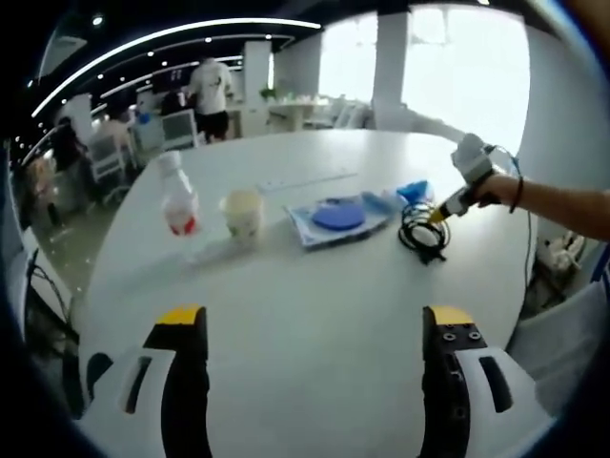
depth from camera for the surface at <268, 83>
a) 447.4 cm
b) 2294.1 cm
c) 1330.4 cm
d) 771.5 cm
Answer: a
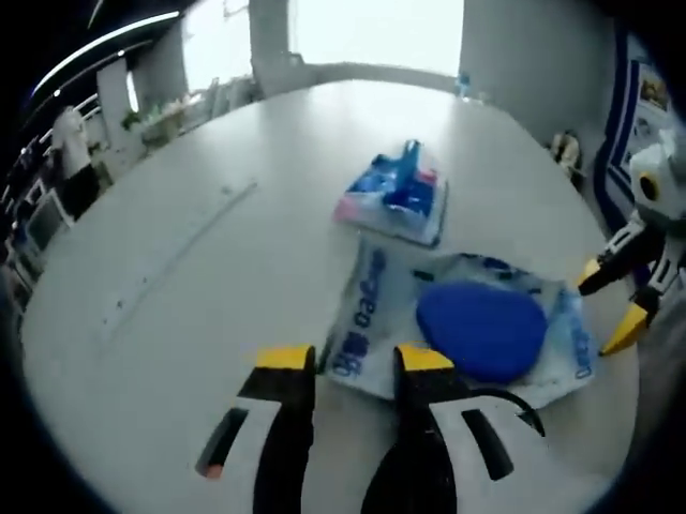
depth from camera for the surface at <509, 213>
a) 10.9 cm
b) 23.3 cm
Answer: b
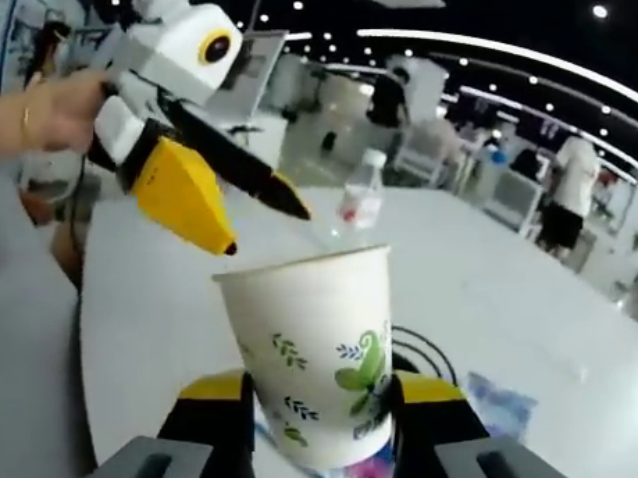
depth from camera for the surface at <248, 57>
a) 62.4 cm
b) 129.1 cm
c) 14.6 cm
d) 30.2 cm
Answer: a
